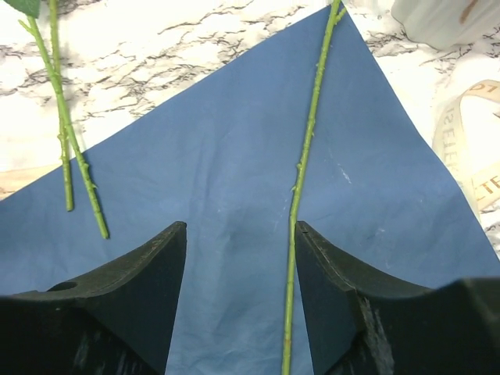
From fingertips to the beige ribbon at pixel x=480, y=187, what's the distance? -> 20.6 centimetres
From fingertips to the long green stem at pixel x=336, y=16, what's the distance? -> 19.8 centimetres
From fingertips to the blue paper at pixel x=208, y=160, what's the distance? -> 11.5 centimetres
